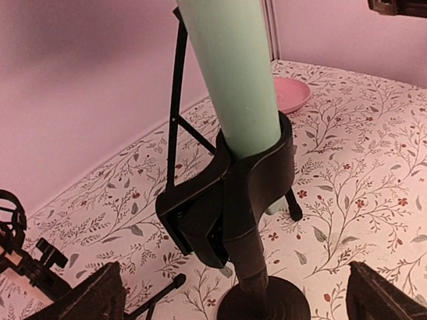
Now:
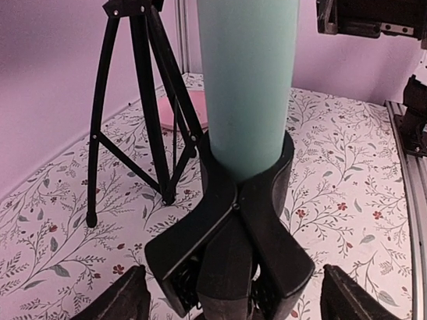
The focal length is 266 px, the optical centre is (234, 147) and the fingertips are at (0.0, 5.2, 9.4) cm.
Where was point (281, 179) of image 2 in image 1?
[269, 160]
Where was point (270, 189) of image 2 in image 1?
[251, 167]
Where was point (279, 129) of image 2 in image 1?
[272, 115]
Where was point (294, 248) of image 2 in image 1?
[246, 212]
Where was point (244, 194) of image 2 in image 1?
[232, 169]
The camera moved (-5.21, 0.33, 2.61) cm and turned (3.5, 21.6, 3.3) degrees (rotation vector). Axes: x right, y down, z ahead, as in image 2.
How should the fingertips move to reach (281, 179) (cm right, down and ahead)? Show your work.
Same point in image 1: (269, 160)
Lens distortion: small
Without the rotation = (269, 160) rotated by (-3.5, -21.6, -3.3) degrees = (168, 178)
Parallax in x = 168 - 281 = -113 px
Pixels from centre = 168 - 234 = -66 px
Depth = (focal length · move right - pixels from centre · move ahead) / parallax = (266 · (-5.21) - (-66) · 2.61) / (-113) = (-1385.86 - (-172.26)) / (-113) = -1213.6 / (-113) = 10.7 cm
Right of the camera = (x - centre x) · depth / focal length = (281 - 234) · 10.7 / 266 = 1.9 cm
Down from the camera = (y - centre y) · depth / focal length = (179 - 147) · 10.7 / 266 = 1.3 cm
Offset = (right, down, depth) - fingertips = (1.9, 1.3, 10.7) - (0.0, 5.2, 9.4) = (1.9, -3.9, 1.3) cm
Between the fingers? no
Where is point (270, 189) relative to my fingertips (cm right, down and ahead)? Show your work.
Same point in image 1: (251, 167)
Lens distortion: small
Without the rotation = (251, 167) rotated by (-3.5, -21.6, -3.3) degrees = (149, 187)
Parallax in x = 149 - 270 = -121 px
Pixels from centre = 149 - 234 = -85 px
Depth = (focal length · move right - pixels from centre · move ahead) / parallax = (266 · (-5.21) - (-85) · 2.61) / (-121) = (-1385.86 - (-221.85)) / (-121) = -1164.01 / (-121) = 9.6 cm
Right of the camera = (x - centre x) · depth / focal length = (270 - 234) · 9.6 / 266 = 1.3 cm
Down from the camera = (y - centre y) · depth / focal length = (189 - 147) · 9.6 / 266 = 1.5 cm
Offset = (right, down, depth) - fingertips = (1.3, 1.5, 9.6) - (0.0, 5.2, 9.4) = (1.3, -3.7, 0.2) cm
Between the fingers? no
